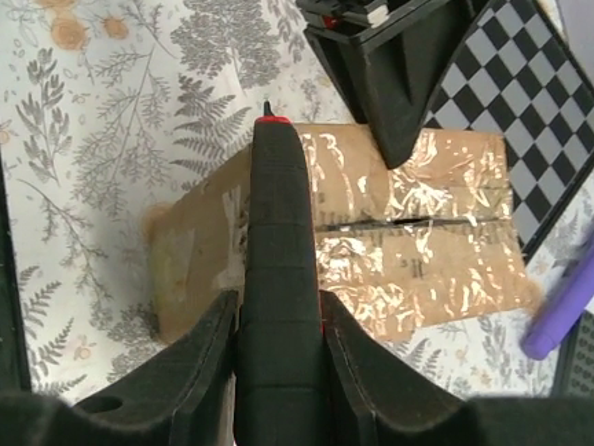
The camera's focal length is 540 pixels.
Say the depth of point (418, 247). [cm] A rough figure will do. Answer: 28cm.
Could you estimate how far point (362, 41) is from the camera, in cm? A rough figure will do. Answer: 24cm.
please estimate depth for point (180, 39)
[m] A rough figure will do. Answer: 0.48m.
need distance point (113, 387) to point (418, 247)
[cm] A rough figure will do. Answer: 22cm.
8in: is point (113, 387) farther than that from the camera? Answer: No.
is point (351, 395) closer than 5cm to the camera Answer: No.
